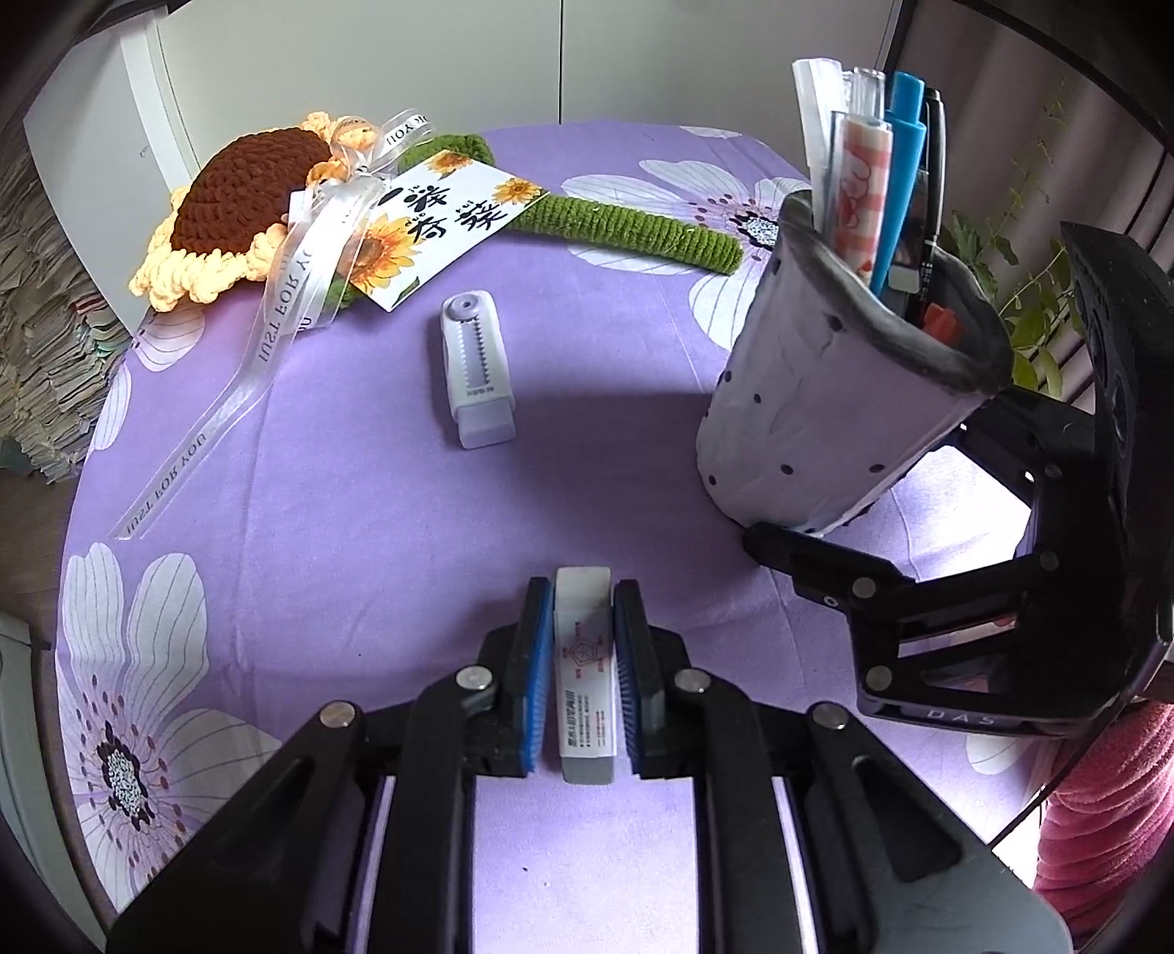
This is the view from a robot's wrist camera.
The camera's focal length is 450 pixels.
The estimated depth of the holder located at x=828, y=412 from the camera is 0.095 meters.
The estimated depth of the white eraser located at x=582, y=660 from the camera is 0.117 meters.
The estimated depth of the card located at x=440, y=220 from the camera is 0.198 meters.
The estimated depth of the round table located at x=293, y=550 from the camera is 0.143 meters.
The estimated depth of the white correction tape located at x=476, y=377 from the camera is 0.166 meters.
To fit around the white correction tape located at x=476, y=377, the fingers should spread 0.025 meters.
